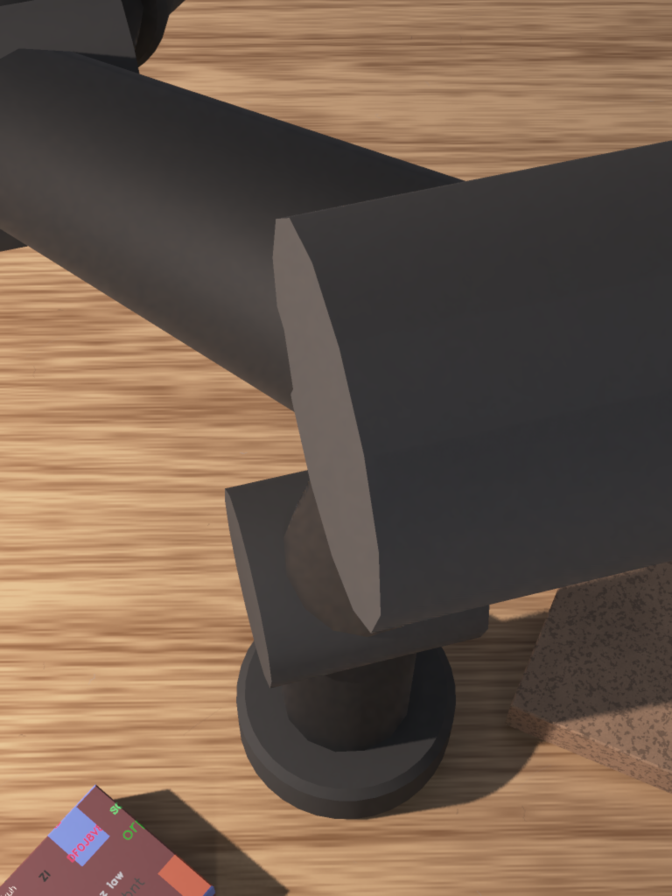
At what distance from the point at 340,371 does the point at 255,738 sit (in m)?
0.45

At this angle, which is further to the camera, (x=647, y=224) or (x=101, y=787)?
(x=101, y=787)

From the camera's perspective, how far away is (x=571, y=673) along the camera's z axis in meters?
0.69

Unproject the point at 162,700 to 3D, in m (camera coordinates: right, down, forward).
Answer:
(-0.081, 0.118, 0.712)

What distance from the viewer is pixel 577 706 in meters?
0.69

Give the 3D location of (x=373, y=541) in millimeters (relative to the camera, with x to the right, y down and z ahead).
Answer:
(6, 15, 242)

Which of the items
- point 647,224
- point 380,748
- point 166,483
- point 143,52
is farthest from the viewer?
point 166,483

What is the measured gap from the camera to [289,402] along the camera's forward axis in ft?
1.03

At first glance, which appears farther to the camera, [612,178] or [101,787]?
[101,787]

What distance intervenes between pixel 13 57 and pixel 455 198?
0.23 metres

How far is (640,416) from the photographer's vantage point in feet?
0.79

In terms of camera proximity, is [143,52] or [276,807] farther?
[276,807]

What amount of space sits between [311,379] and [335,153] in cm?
6.7

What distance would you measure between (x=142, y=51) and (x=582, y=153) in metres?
0.41

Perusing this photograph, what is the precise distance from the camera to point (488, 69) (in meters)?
0.92

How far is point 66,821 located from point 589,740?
234 millimetres

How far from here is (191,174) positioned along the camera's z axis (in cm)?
33.5

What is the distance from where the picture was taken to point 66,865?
0.65 meters

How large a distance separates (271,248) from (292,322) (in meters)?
0.03

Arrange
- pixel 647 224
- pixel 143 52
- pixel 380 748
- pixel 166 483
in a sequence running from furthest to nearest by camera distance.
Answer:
pixel 166 483
pixel 380 748
pixel 143 52
pixel 647 224

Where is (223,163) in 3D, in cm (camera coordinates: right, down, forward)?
(-2.4, -6.2, 32.9)

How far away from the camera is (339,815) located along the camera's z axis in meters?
0.68

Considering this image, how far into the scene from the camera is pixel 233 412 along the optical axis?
79.2cm
